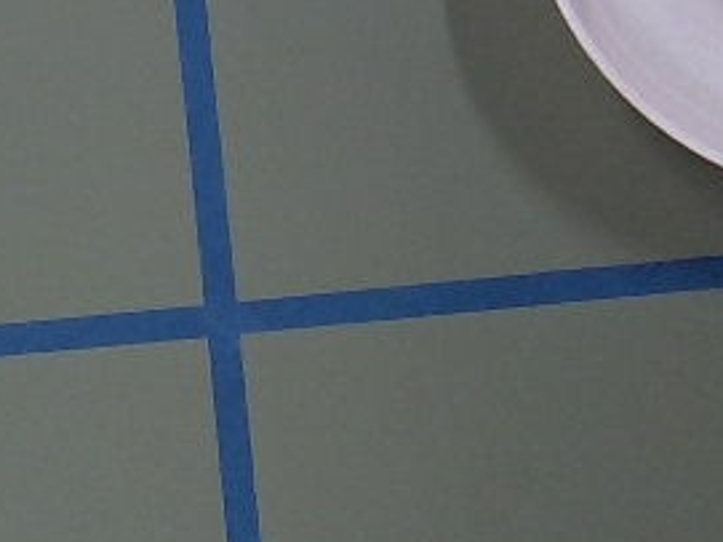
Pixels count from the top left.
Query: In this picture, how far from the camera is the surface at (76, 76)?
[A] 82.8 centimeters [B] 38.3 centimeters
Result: B
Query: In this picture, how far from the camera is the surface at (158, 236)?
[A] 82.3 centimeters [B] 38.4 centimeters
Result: B
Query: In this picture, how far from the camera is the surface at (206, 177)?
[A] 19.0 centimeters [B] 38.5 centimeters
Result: B
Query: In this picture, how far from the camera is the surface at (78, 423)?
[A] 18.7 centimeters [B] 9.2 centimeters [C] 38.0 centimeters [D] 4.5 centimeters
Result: C
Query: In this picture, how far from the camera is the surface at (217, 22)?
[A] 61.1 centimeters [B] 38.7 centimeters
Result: B
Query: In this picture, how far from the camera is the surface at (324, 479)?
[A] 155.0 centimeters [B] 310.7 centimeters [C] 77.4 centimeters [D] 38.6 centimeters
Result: D
